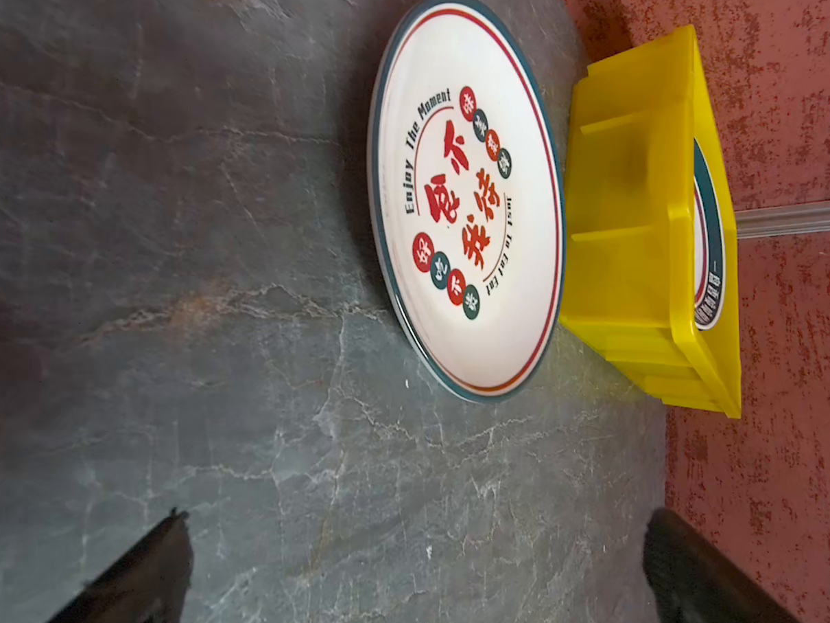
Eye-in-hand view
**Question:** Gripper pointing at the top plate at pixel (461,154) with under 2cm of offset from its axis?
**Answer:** No

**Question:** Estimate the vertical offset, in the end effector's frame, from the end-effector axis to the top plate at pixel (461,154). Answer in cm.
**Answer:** 2.6cm up

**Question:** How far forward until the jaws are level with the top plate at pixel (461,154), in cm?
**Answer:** About 20.2cm

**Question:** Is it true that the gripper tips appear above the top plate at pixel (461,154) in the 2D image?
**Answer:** No

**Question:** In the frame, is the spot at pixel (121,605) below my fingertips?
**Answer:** Yes

